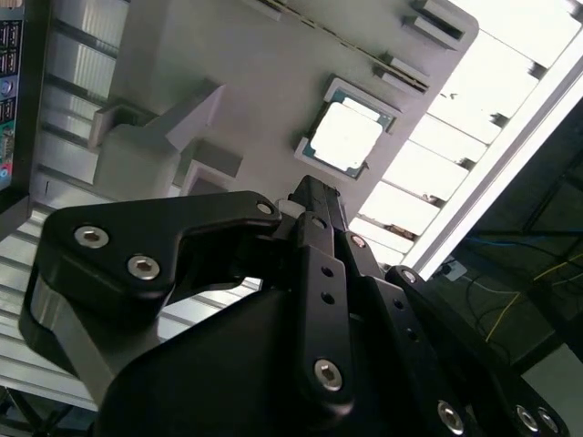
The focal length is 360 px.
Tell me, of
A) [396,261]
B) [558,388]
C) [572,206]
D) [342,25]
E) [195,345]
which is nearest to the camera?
[195,345]

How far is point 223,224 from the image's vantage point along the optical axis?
97mm

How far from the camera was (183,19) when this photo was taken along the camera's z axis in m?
0.24

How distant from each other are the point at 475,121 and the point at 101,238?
0.28 m

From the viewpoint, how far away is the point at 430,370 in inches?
2.92

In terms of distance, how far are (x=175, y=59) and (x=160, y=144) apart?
0.446 ft

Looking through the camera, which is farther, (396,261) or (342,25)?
(396,261)

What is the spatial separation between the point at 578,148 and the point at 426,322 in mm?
1324

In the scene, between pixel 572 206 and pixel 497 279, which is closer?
pixel 572 206

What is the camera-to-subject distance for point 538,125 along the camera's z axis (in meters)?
0.28

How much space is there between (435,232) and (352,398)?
0.966 ft

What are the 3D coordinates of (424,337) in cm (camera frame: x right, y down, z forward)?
(3.2, 2.9, 8.5)

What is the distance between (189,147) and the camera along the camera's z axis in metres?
0.29

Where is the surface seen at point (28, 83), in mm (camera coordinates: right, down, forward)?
(-185, -95, 252)

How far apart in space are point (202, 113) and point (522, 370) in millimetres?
1931

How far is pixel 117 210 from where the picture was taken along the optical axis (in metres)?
0.08

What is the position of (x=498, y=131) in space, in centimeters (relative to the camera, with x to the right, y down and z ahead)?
(16.4, -6.7, 28.1)

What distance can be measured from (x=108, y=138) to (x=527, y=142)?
0.977 feet

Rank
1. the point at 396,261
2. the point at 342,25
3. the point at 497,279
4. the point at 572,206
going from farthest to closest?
the point at 497,279 → the point at 572,206 → the point at 396,261 → the point at 342,25

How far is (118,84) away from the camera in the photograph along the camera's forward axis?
26.5 cm

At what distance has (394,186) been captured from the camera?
0.31m

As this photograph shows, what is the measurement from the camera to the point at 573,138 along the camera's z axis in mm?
1081

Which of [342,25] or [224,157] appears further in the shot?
[224,157]
